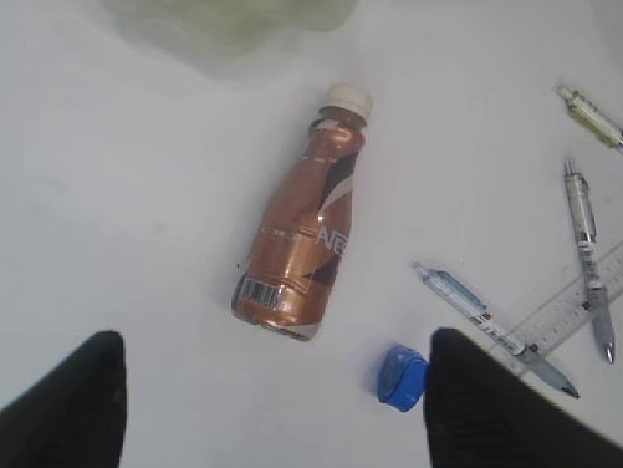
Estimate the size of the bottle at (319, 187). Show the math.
Real size ≈ 16.2 cm
Edges: (269, 329), (356, 87)
Size in the image = √((356 − 269)² + (329 − 87)²) = 257 px
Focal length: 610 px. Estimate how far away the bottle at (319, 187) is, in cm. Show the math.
Distance = focal length × real size / size in the image = 610 × 16.2 / 257 = 38.5 cm
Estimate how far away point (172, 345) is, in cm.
40.4
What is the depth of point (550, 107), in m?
0.453
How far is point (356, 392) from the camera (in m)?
0.418
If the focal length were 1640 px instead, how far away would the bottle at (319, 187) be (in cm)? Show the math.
Distance = focal length × real size / size in the image = 1640 × 16.2 / 257 = 103.4 cm
